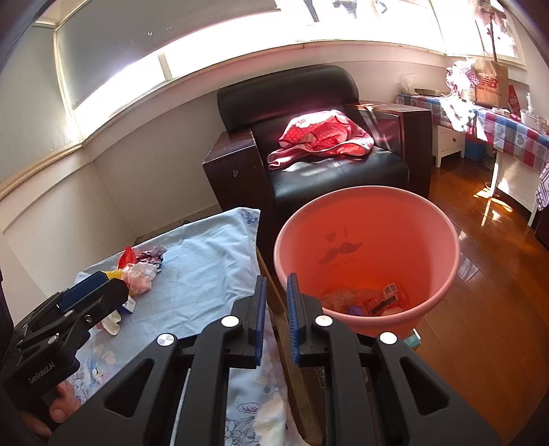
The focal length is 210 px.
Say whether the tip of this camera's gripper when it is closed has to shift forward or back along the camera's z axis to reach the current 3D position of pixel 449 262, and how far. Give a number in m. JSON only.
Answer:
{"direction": "forward", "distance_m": 0.037}

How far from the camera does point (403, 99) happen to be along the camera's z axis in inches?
47.76

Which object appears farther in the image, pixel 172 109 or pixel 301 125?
pixel 172 109

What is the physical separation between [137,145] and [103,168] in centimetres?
34.3

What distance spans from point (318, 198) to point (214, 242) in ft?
0.628

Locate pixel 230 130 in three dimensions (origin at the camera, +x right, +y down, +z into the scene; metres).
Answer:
(-0.242, -0.516, 1.038)

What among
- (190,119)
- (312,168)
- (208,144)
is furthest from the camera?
(208,144)

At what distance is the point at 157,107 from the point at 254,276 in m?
1.242

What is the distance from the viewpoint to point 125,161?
1.115 metres

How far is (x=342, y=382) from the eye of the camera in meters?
0.047

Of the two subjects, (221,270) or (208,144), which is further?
(208,144)

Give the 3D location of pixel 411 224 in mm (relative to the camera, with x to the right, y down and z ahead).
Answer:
(200, -3, 266)

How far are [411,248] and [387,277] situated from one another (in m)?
0.086

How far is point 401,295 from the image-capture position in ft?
1.018

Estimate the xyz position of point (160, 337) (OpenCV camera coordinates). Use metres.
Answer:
(-0.045, 0.043, 0.065)

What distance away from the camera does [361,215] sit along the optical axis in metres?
0.325

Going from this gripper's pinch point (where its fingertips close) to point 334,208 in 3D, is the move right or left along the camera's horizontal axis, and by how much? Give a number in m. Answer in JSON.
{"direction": "right", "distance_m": 0.091}

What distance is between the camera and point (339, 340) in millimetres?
67

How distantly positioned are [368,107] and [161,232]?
1.584 m

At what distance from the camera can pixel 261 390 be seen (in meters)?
0.149

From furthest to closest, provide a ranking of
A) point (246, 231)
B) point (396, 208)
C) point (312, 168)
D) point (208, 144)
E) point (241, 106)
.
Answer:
point (208, 144) → point (241, 106) → point (312, 168) → point (246, 231) → point (396, 208)

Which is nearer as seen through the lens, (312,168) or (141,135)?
(312,168)

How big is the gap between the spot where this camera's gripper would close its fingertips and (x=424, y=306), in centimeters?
12.5

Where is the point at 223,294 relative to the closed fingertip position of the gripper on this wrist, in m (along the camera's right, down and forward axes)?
(-0.070, 0.054, 0.136)

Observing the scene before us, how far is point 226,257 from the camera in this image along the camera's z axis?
31.4cm

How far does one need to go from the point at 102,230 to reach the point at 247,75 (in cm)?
134.4

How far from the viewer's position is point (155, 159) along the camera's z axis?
3.873 ft
